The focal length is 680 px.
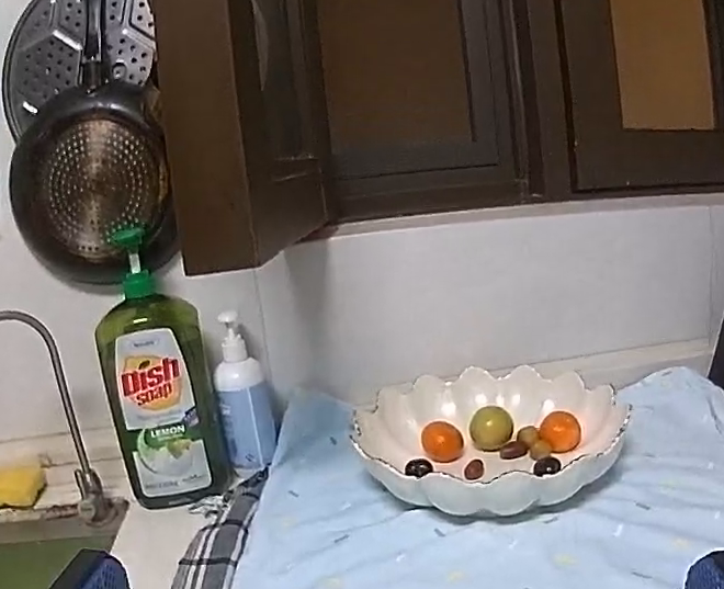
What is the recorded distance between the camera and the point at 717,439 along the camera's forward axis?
0.674 metres

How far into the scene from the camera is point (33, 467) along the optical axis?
2.509 feet

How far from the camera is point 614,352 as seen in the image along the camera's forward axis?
2.758 feet

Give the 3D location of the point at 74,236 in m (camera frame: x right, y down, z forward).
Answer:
(-0.317, -0.069, 0.695)

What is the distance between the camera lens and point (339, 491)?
2.233 ft

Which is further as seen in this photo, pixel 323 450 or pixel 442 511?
pixel 323 450

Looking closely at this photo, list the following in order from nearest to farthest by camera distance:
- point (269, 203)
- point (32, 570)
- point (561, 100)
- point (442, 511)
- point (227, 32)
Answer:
1. point (227, 32)
2. point (269, 203)
3. point (442, 511)
4. point (32, 570)
5. point (561, 100)

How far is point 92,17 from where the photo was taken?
680mm

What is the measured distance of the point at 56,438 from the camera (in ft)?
2.575

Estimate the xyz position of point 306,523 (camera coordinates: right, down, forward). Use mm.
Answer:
(-55, 219, 621)

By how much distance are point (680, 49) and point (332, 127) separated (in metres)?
0.510

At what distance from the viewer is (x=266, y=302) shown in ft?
2.560

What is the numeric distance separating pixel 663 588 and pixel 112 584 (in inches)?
18.55

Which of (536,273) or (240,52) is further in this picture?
(536,273)

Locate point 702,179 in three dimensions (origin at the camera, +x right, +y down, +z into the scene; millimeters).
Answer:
(485, -176, 875)

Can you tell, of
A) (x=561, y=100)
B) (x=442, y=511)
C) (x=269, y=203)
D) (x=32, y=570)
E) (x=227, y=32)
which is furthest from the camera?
(x=561, y=100)

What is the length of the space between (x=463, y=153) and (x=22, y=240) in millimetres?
593

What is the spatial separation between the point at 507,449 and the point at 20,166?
62.5cm

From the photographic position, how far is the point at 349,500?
2.168ft

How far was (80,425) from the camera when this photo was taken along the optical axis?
78.3 centimetres

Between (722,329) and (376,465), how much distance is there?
1.668 ft

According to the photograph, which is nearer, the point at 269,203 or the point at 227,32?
the point at 227,32

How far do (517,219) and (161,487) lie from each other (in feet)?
1.677
